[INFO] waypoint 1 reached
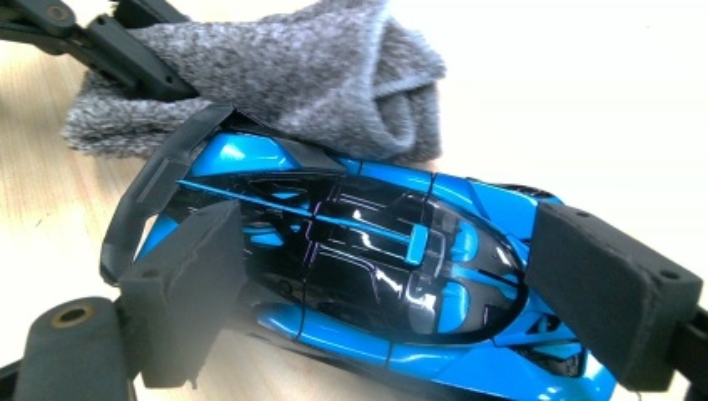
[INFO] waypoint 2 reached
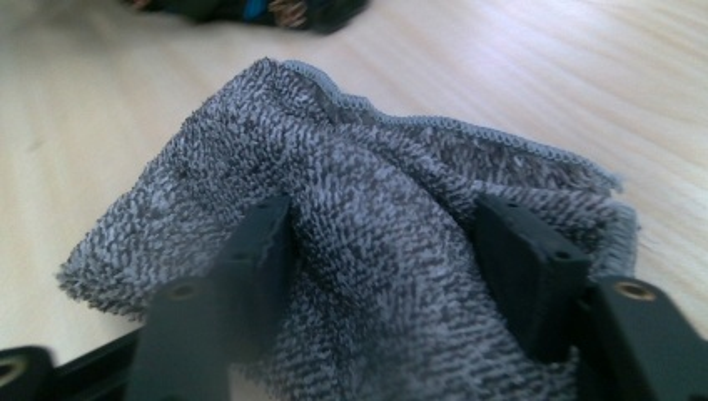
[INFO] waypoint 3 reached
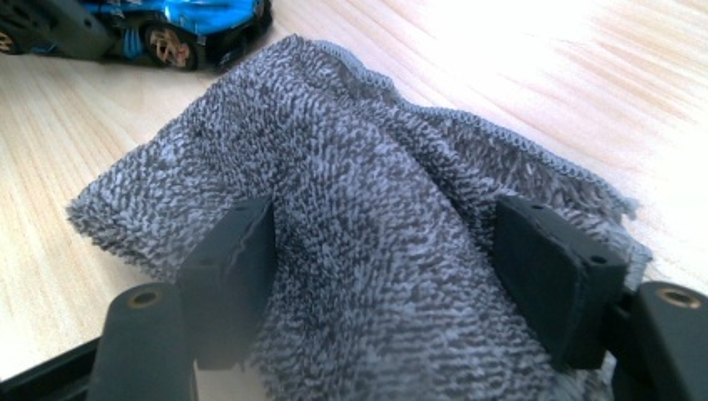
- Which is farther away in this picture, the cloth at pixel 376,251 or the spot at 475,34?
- I'd go with the spot at 475,34.
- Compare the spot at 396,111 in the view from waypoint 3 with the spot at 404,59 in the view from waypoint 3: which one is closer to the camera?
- The spot at 396,111 in the view from waypoint 3 is the nearer one.
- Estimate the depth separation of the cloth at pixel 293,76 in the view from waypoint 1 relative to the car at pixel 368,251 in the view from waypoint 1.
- It's 1.0in farther away.
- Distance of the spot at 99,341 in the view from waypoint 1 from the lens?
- I'd say 2.0in.
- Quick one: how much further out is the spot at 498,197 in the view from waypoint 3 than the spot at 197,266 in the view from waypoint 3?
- Close to 1.3in.
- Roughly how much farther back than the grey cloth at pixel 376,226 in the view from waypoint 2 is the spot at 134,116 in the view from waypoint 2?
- It's 2.9in deeper.
